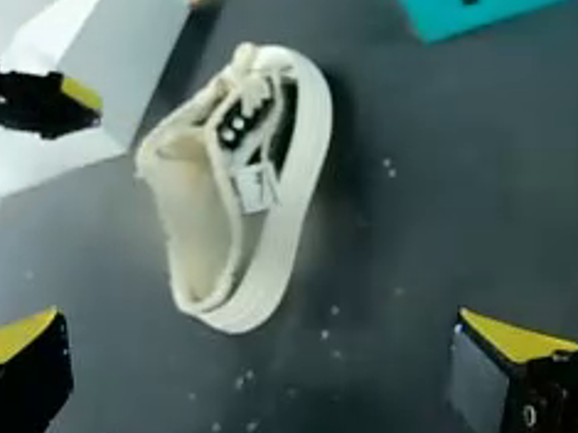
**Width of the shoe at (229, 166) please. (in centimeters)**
14.0

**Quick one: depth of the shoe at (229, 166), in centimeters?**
37.0

